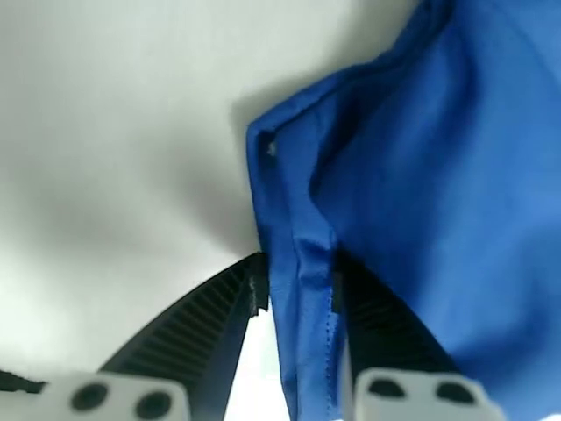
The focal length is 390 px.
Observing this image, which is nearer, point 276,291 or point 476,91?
point 476,91

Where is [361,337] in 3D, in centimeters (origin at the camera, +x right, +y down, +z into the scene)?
(1.6, 2.9, 9.1)

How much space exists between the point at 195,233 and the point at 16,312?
69 mm

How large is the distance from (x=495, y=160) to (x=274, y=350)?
0.299 feet

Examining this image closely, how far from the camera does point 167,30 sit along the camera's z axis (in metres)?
0.095

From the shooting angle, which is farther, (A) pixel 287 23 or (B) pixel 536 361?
(B) pixel 536 361

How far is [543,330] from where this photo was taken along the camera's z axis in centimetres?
12.2

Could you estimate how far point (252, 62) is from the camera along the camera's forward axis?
9.9 centimetres

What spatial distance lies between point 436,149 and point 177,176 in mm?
70

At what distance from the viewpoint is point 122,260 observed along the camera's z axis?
0.403 ft

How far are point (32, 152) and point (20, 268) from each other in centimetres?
4.0

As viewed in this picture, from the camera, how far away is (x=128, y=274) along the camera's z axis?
4.90 inches

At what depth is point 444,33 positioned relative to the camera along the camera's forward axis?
3.69 inches

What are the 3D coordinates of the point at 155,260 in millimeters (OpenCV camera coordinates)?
(-42, 15, 122)

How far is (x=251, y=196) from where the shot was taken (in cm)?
11.4

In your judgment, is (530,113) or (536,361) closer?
(530,113)

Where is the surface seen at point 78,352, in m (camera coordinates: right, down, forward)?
(-0.073, 0.049, 0.137)

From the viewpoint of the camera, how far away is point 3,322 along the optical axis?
0.435ft

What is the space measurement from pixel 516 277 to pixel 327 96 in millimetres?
78

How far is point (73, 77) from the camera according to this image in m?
0.100

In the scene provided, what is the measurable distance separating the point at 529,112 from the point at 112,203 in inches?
4.51
